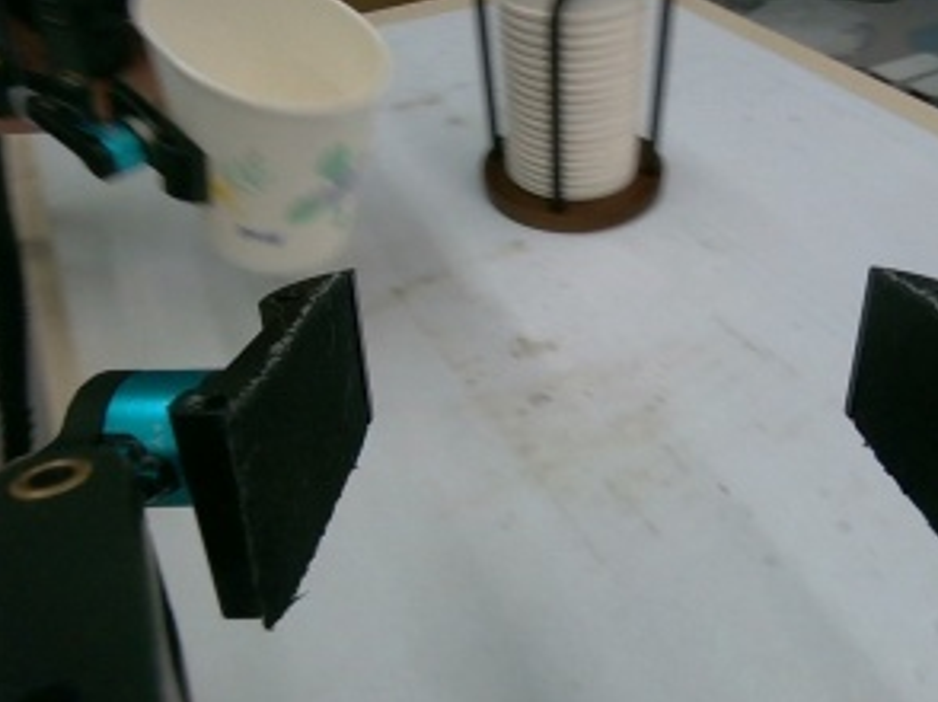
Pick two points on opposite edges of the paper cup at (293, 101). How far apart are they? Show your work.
Real size: about 6.8 cm
Edges: (193, 138), (387, 67)
Size in the image = sqrt((387 - 193)^2 + (138 - 67)^2) = 207 px
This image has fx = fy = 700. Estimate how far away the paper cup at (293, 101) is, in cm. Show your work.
Distance = focal length * real size / size in the image = 700 * 6.8 / 207 = 23.0 cm
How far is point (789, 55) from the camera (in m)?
0.537
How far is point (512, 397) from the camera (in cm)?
29.4
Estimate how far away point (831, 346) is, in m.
0.317
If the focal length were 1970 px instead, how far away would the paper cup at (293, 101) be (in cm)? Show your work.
Distance = focal length * real size / size in the image = 1970 * 6.8 / 207 = 64.7 cm
